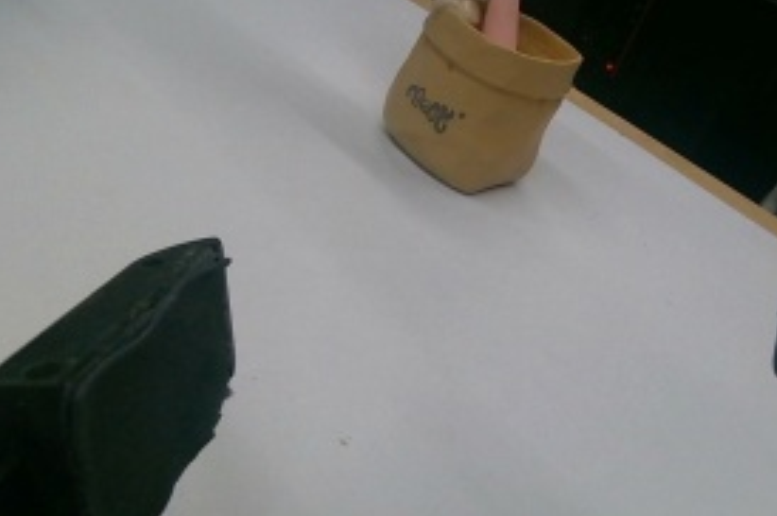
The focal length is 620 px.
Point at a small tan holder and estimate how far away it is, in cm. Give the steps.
Pixel: (477, 92)
Opposite edges: (406, 62), (544, 128)
Apparent size = sqrt((544 - 406)^2 + (128 - 62)^2) = 153 px
Real size: about 7.6 cm
Distance from the camera = focal length * real size / apparent size = 620 * 7.6 / 153 = 30.8 cm
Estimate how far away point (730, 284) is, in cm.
33.3
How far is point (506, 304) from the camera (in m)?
0.251
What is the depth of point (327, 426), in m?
0.177
